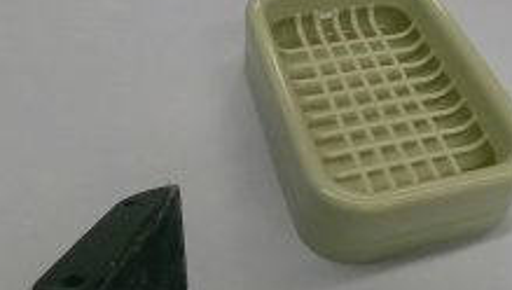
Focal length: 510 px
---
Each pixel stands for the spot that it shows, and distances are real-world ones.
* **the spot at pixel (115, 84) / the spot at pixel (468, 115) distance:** 15.0 cm
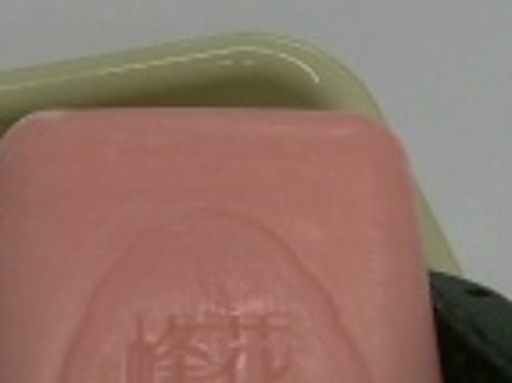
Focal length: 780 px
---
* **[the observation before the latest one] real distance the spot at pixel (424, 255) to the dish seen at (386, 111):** 6.1 cm
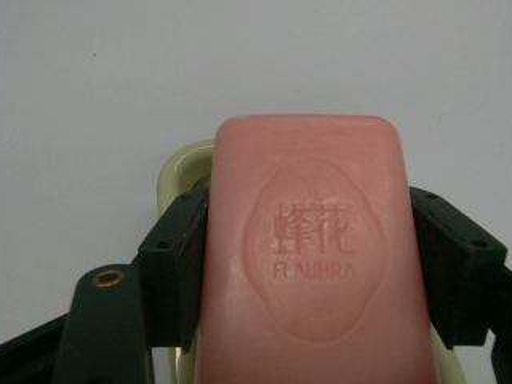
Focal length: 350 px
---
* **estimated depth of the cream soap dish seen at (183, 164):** 13.9 cm
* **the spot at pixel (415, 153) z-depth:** 17.8 cm
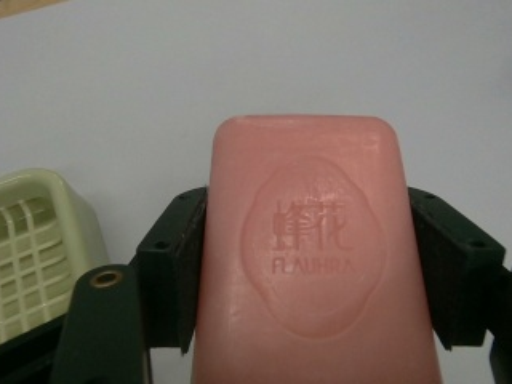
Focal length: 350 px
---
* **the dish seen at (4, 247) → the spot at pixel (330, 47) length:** 24.8 cm
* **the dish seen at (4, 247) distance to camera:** 16.8 cm
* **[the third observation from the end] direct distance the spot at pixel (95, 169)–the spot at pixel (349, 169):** 2.6 cm
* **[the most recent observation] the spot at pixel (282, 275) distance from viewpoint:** 6.7 cm
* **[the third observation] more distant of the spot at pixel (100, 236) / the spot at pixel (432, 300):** The spot at pixel (100, 236)
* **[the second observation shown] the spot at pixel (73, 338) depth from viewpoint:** 7.0 cm
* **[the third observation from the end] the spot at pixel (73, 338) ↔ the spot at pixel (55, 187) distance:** 1.6 cm
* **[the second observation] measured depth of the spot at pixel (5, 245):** 7.5 cm
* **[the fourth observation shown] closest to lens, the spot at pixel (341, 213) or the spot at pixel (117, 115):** The spot at pixel (341, 213)
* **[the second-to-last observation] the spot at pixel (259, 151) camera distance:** 7.8 cm
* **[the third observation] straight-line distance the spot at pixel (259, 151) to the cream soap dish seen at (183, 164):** 6.8 cm
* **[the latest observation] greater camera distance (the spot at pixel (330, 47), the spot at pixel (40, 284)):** The spot at pixel (330, 47)
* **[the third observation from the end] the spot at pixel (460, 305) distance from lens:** 8.6 cm
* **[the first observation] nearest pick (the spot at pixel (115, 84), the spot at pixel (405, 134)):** The spot at pixel (405, 134)
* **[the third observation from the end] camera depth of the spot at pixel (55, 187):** 7.7 cm
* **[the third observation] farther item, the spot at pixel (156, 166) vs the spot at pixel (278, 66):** The spot at pixel (278, 66)
